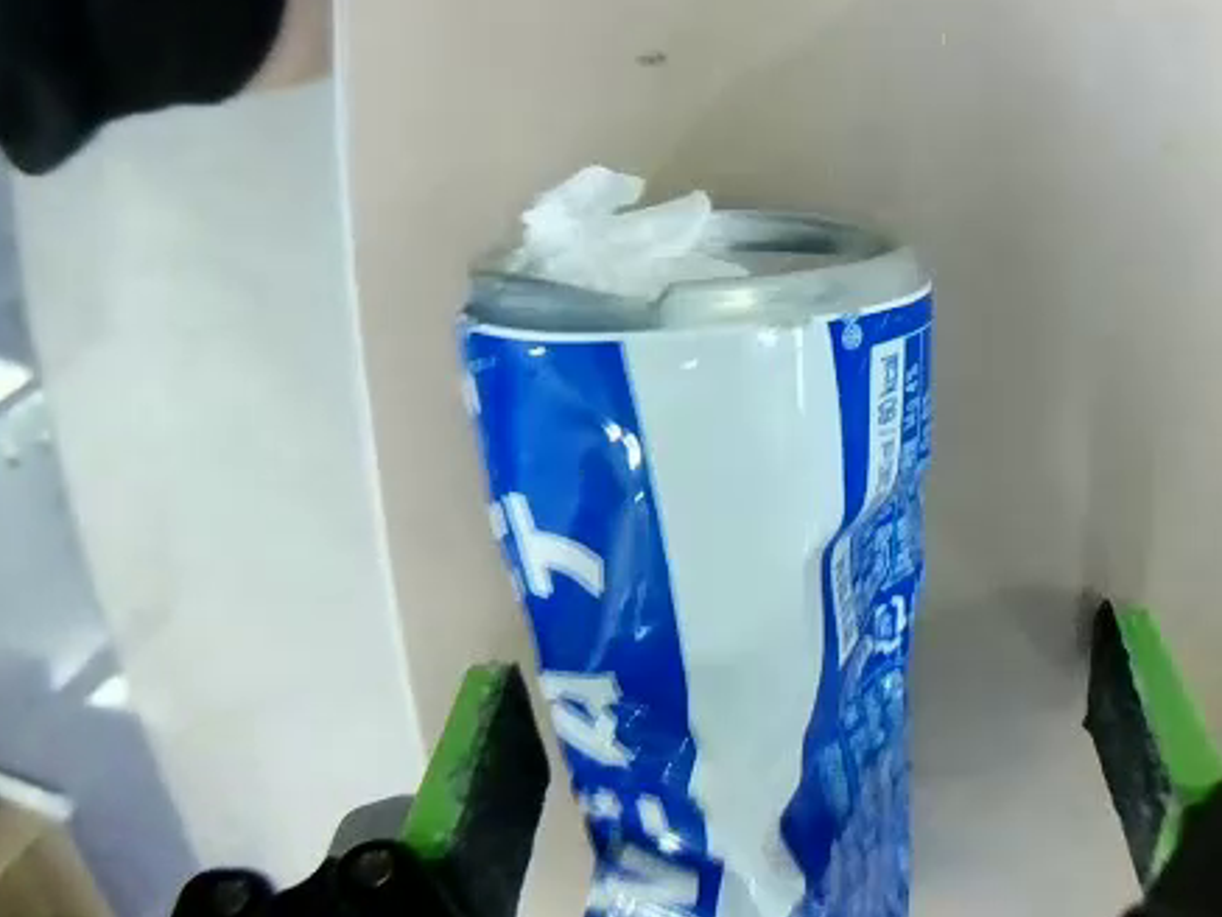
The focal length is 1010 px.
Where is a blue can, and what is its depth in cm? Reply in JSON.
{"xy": [706, 451], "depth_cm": 9.0}
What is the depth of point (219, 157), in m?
1.075
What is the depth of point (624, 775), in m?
0.105
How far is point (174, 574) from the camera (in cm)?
128.7
